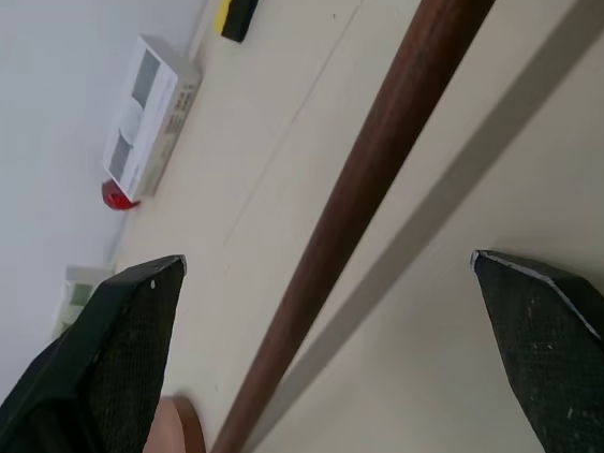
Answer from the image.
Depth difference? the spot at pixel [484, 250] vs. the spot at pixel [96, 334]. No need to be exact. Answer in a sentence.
The depth gap between the spot at pixel [96, 334] and the farther spot at pixel [484, 250] is 3 cm.

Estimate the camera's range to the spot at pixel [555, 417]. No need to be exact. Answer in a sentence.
Seen from the camera, the spot at pixel [555, 417] lies at a depth of 7 cm.

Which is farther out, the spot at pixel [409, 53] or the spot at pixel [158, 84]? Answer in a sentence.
Between the spot at pixel [409, 53] and the spot at pixel [158, 84], the more distant from the lens is the spot at pixel [158, 84].

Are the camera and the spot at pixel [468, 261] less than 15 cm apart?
Yes

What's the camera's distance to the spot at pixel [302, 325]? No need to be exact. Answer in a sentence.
By my estimate, the spot at pixel [302, 325] is 11 cm from the camera.

